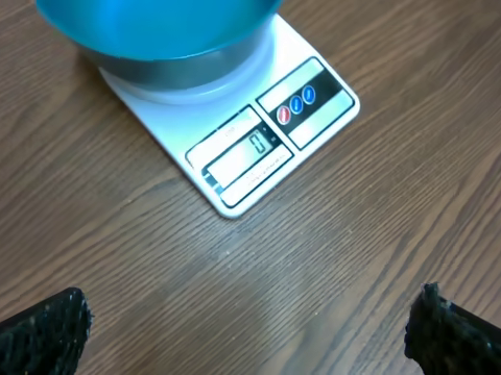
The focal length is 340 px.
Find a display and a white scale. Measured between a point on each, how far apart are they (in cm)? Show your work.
Display: at (252, 147), depth: about 26.5 cm
White scale: at (240, 126), depth: about 26.6 cm
Difference across the image: about 1.9 cm
Depth difference = 26.6 - 26.5 = 0.1 cm
Straight-line distance = sqrt(difference across the image^2 + depth difference^2) = sqrt(1.9^2 + 0.1^2) = 1.9 cm
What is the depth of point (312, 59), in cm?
28.6
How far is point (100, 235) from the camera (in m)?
0.257
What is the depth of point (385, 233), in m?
0.271
